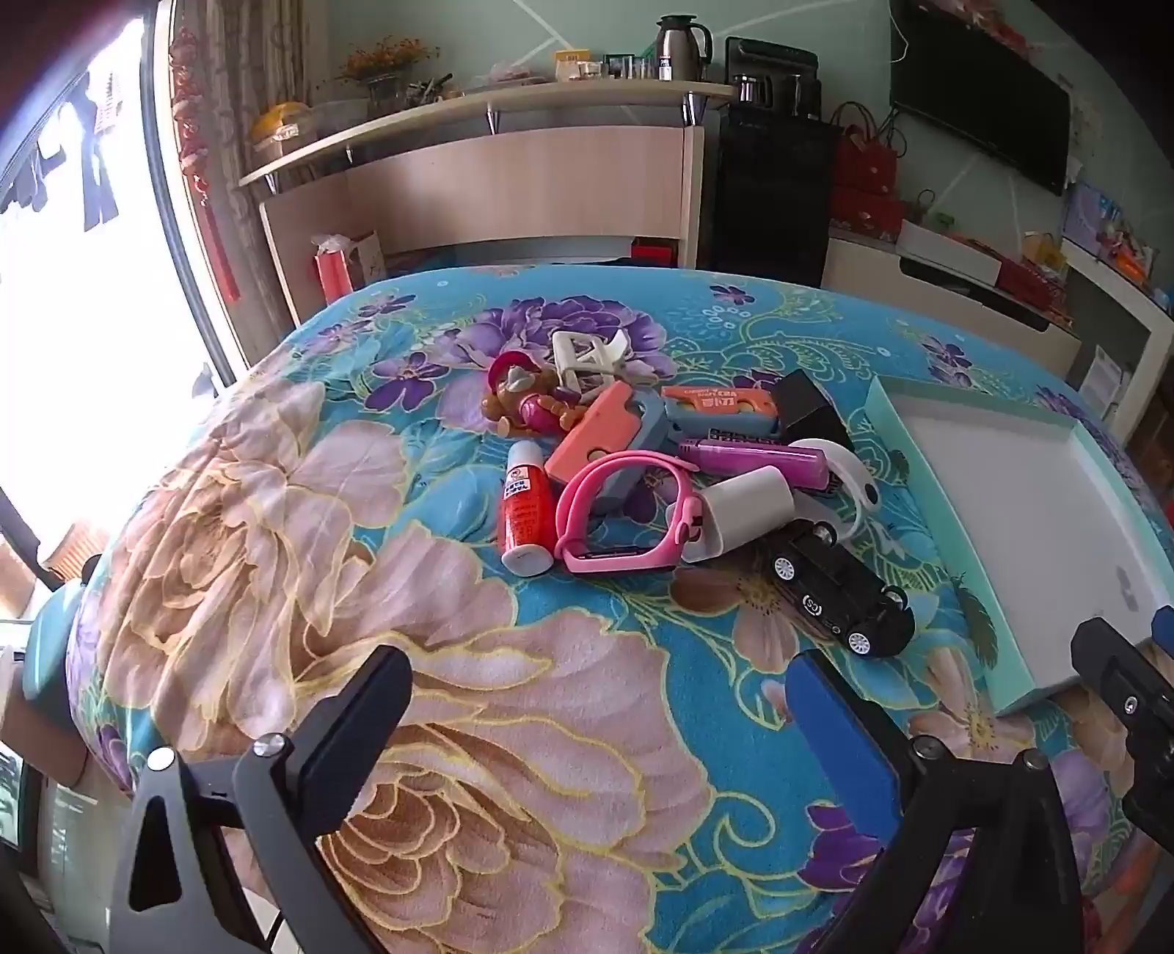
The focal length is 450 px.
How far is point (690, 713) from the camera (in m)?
0.153
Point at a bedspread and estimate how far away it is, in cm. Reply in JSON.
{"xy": [596, 773], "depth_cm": 14.0}
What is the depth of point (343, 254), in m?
1.009
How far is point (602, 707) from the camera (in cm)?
15.5
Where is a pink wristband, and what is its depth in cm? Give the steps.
Location: (577, 498)
Edges: (628, 450), (628, 571)
Apparent size = 571 - 450 = 121 px
Actual size ≈ 4.8 cm
Distance from the camera = focal length × actual size / apparent size = 450 × 4.8 / 121 = 17.9 cm
